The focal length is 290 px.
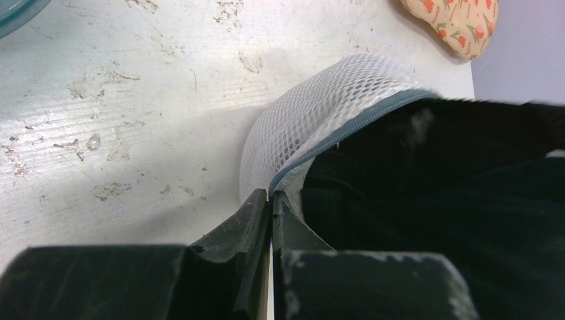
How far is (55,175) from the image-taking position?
17.0 centimetres

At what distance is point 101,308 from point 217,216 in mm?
207

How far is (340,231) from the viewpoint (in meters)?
0.173

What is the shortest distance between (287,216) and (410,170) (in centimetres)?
8.5

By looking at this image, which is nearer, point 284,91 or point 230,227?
point 230,227

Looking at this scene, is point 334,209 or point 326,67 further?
point 326,67

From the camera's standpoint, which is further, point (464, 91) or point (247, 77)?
point (464, 91)

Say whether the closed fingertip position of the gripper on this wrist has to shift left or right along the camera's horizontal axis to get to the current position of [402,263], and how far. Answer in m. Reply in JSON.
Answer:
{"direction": "right", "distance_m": 0.019}

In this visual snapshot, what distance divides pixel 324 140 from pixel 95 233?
0.514 feet

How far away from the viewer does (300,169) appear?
13.9 cm

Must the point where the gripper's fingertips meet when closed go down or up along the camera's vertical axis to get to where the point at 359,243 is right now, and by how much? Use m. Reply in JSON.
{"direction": "down", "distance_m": 0.030}

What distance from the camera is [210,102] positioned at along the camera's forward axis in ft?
0.754

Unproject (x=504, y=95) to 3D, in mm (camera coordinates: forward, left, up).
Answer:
(561, -440, 134)

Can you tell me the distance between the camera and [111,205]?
0.188 meters

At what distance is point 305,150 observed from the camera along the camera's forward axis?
0.135m

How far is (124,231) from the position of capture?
0.192 meters

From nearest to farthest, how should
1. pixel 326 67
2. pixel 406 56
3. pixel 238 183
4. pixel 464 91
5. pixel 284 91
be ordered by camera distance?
1. pixel 238 183
2. pixel 284 91
3. pixel 326 67
4. pixel 406 56
5. pixel 464 91

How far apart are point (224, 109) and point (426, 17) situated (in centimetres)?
32.7

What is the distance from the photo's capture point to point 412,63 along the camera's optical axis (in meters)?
0.420

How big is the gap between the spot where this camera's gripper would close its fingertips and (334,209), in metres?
0.047

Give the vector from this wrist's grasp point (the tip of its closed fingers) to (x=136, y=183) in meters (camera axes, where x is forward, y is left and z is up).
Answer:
(0.048, 0.094, 0.003)

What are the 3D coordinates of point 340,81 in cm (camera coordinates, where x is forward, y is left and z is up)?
(14.4, -3.0, 4.1)

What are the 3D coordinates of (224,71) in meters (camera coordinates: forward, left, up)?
(0.238, 0.047, 0.076)

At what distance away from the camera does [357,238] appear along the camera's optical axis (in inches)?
6.72

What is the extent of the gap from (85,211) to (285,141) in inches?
5.33

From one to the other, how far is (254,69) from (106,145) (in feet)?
0.441

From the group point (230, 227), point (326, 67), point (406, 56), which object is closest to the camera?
point (230, 227)
